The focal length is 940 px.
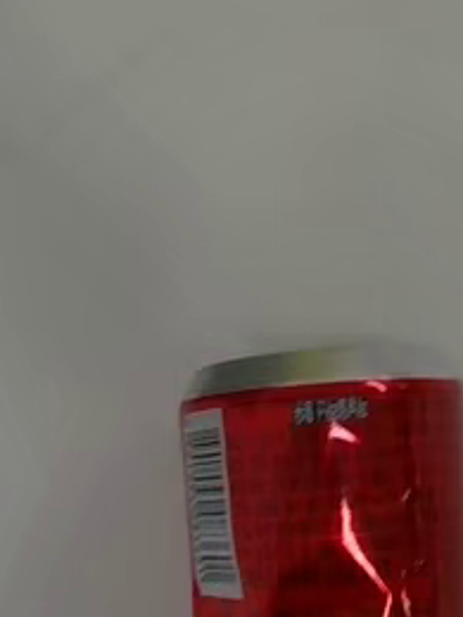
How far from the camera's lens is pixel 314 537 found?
0.144 meters

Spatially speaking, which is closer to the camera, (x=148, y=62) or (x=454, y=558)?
(x=454, y=558)

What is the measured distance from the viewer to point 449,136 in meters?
0.198

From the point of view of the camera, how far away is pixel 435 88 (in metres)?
0.200

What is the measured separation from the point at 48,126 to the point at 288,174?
0.184 ft

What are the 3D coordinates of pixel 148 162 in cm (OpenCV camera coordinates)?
(-1.8, -3.1, 21.5)

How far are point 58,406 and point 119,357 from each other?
1.8 cm

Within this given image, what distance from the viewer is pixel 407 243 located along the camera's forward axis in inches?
7.80

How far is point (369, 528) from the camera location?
0.144m

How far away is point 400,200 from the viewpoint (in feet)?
0.656

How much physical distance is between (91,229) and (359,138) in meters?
0.062

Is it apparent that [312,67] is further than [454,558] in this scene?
Yes

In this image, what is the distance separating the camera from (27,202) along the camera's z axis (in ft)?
0.728

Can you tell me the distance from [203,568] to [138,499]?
0.053 m

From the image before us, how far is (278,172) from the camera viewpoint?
0.208m

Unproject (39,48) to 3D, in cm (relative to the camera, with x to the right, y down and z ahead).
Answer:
(-4.2, -5.6, 22.6)

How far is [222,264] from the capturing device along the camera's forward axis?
0.208 metres

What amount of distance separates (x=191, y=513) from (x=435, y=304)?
0.071 m

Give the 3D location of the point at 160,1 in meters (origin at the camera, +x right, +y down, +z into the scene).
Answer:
(-0.015, -0.065, 0.219)

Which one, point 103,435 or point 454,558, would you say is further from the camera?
point 103,435

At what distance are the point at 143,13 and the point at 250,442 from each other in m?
0.112
